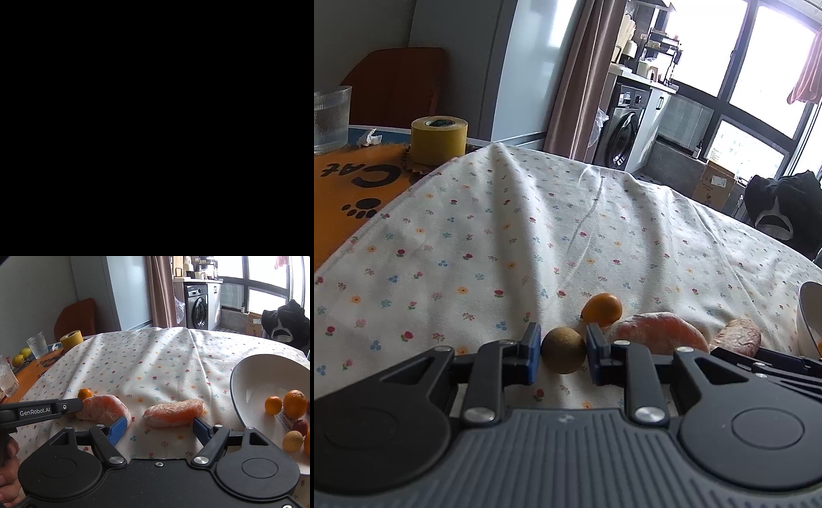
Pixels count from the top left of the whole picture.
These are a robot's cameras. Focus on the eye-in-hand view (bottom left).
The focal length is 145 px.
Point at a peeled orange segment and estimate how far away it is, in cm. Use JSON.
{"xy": [174, 415], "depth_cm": 15.6}
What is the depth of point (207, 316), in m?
1.813
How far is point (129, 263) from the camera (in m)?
0.712
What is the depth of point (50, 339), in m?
0.944
